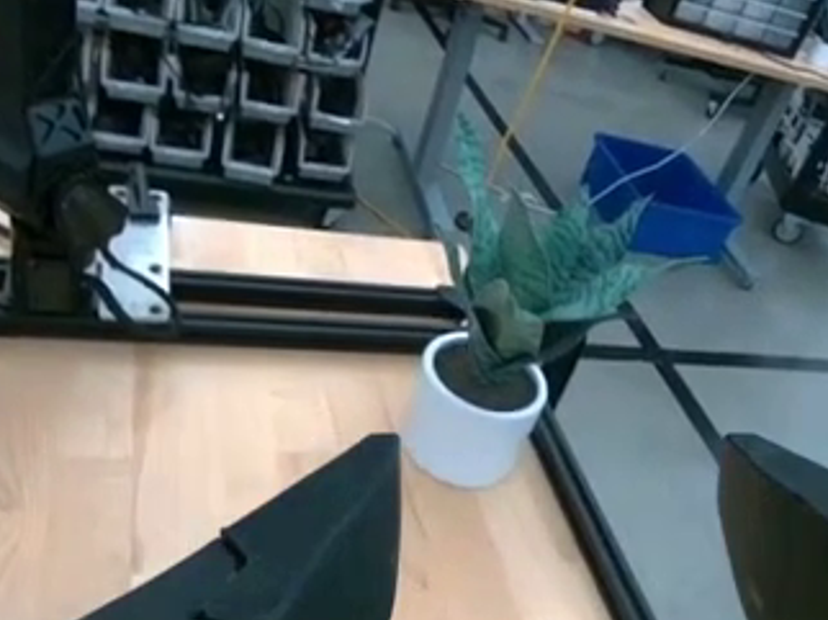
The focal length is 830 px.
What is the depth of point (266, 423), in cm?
60.5
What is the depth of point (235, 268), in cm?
72.4
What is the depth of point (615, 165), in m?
3.101
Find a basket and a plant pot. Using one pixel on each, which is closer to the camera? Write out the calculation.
Basket: pixel (687, 225), depth ≈ 287.7 cm
Plant pot: pixel (464, 438), depth ≈ 58.7 cm
Depths: 58.7 < 287.7
Answer: plant pot
